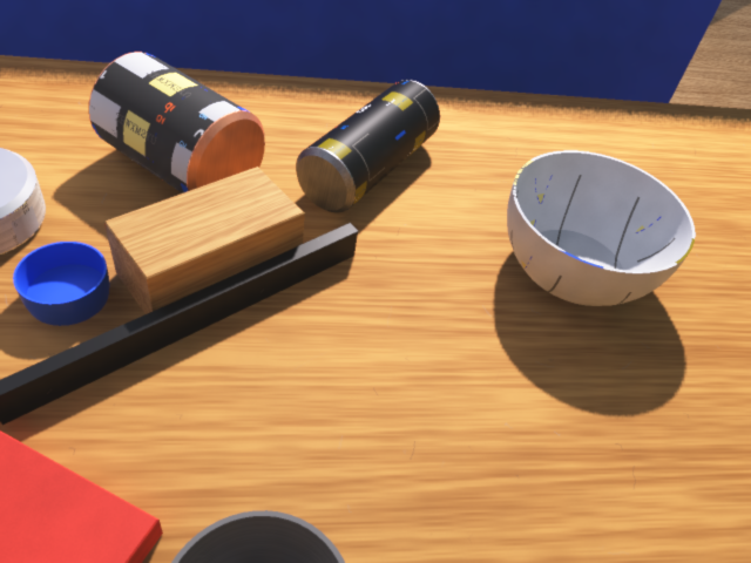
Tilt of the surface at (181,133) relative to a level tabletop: 43°
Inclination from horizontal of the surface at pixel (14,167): 0°
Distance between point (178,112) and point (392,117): 15.7 centimetres
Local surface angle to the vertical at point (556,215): 40°
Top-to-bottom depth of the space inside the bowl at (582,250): 5.6 centimetres
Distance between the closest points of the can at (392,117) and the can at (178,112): 2.5 centimetres
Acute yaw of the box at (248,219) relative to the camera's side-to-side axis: 39°
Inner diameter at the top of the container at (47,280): 4.9 centimetres
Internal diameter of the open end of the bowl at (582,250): 11.9 centimetres
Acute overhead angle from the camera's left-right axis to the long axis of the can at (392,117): 57°
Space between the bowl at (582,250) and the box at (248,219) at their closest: 13.8 centimetres
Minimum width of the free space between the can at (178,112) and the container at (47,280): 7.2 centimetres
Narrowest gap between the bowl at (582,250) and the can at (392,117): 9.3 centimetres
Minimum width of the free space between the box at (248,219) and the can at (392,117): 3.5 centimetres
